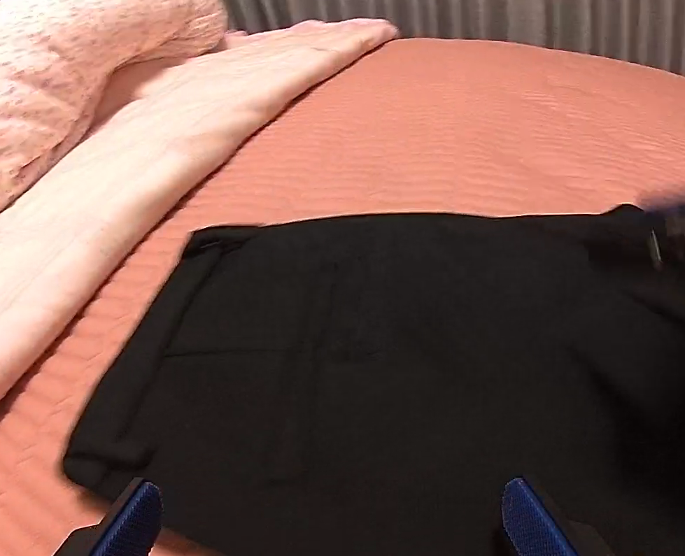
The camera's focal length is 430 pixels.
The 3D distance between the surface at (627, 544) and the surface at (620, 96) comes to 74 cm.
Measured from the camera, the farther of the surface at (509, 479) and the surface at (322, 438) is the surface at (322, 438).
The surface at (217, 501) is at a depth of 15 cm.
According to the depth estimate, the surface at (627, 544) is 11 cm from the camera.
